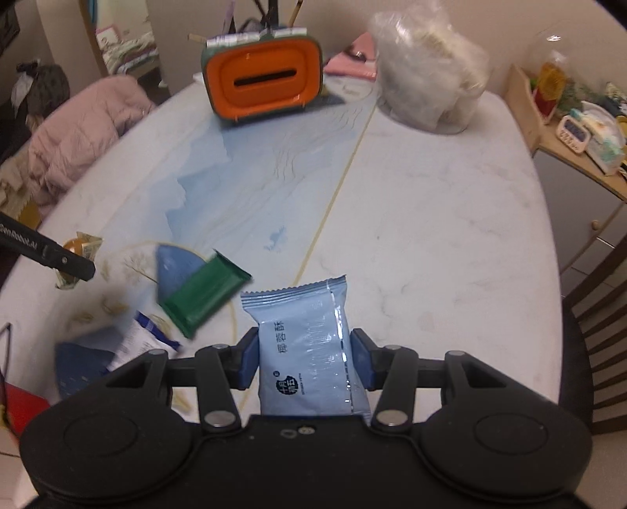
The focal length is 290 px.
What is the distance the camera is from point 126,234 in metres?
0.33

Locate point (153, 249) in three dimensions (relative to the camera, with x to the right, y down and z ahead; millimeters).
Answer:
(-188, -22, 320)

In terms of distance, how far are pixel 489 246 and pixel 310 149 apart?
0.28 m

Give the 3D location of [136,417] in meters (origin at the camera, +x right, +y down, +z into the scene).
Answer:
(-0.038, 0.034, 0.051)

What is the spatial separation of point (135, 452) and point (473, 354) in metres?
0.28

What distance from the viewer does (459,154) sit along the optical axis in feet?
1.30

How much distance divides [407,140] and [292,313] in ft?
1.29

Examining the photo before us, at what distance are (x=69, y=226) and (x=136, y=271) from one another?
8.02 inches

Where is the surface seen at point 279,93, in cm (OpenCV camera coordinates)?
(-4.6, -28.7, 42.1)

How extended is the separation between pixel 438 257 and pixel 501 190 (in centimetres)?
18.7

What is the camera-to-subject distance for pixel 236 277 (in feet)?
0.93

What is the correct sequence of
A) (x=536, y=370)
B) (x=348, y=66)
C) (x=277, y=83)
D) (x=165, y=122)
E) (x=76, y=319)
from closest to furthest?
(x=536, y=370), (x=76, y=319), (x=277, y=83), (x=165, y=122), (x=348, y=66)

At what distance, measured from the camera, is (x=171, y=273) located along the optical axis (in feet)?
0.98

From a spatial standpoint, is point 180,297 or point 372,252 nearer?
point 180,297

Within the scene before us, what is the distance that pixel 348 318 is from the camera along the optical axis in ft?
0.88

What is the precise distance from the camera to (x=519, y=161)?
0.40m

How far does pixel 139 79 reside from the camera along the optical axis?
233.8cm

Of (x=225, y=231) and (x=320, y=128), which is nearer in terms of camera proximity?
(x=225, y=231)

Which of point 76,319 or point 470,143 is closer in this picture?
point 76,319

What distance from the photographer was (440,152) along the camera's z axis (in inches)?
15.71

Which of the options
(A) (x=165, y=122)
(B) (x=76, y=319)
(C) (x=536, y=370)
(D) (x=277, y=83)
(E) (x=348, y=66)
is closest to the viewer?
(C) (x=536, y=370)

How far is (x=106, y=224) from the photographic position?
34.7 centimetres

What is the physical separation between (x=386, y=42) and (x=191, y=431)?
52.2cm
